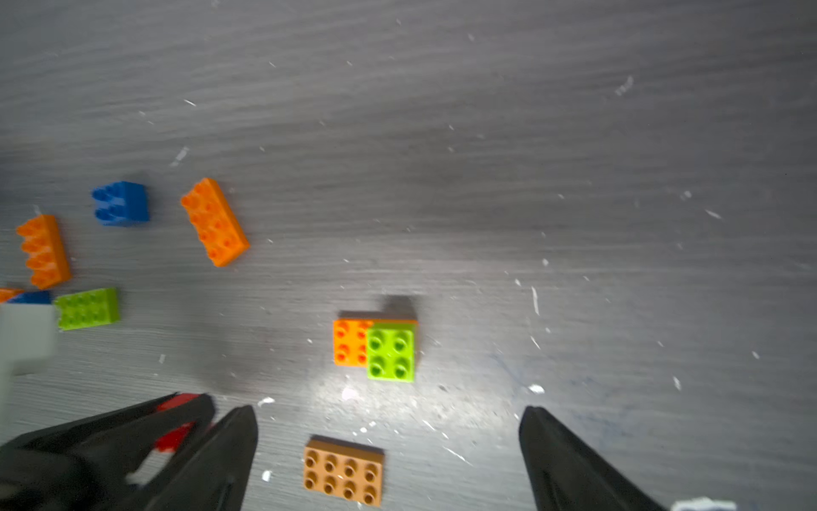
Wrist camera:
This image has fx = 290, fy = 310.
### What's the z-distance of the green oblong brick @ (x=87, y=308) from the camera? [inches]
10.8

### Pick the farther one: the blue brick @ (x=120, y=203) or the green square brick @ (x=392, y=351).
blue brick

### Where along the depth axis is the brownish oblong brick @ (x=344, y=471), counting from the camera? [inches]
8.5

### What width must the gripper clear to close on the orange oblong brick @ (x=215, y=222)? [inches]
1.4

